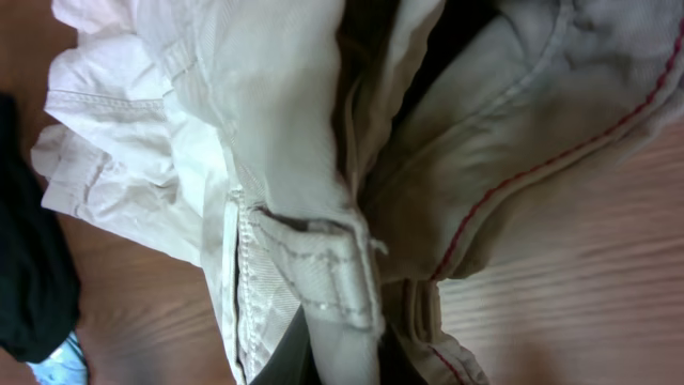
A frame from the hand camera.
Quick one: depth of pixel (180,266), in inches? Roughly 16 inches.
From the camera's point of view, is pixel (195,266) or pixel (102,324) farther away? Farther: pixel (102,324)
Give the depth of pixel (681,202) relative to the camera. [inches] The depth is 9 inches.
Estimate the distance from the camera to pixel (659,244). [inches] Pixel (659,244) sits about 9 inches away.
From this vantage point, how far off is pixel (81,310), in inches? About 20 inches from the camera.
camera to pixel (82,290) distance pls
[inches] About 19 inches from the camera.
